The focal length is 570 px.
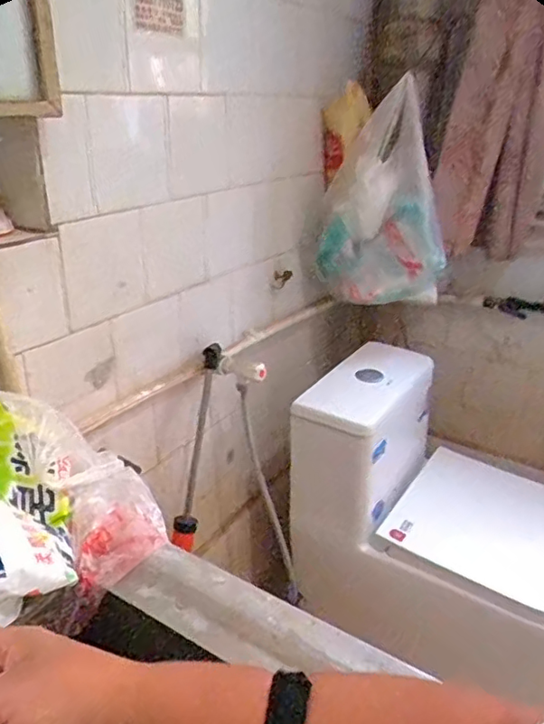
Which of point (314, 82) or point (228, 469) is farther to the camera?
point (228, 469)

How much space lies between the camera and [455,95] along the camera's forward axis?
1.037m

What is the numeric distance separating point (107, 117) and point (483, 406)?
1.214 m

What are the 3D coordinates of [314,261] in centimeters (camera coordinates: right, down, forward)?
(8.6, -20.6, 117.3)

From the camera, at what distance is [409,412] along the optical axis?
46.83 inches

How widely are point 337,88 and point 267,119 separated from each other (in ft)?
0.551

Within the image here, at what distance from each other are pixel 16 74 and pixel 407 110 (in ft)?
2.134

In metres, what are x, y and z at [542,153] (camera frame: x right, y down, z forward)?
(0.509, -0.393, 1.078)

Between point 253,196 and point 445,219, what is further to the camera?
point 445,219

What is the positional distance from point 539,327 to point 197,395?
0.850m

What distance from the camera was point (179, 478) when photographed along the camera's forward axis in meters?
1.070

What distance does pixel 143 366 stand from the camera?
923 millimetres

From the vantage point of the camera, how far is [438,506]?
1281mm

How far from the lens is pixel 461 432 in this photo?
1668mm

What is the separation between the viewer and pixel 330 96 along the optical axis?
1.064 meters

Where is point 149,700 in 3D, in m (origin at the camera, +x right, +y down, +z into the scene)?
(-0.069, 0.189, 0.321)

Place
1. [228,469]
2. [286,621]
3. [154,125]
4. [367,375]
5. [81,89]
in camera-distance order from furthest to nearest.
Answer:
[228,469] > [367,375] > [154,125] > [81,89] > [286,621]

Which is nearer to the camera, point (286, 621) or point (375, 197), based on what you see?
point (286, 621)

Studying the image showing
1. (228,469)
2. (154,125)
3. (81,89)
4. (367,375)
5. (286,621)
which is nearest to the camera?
(286,621)

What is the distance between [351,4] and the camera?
95.5 centimetres

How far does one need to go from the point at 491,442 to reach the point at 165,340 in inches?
43.34

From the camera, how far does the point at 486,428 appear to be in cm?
160.0

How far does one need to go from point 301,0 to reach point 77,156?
0.555m
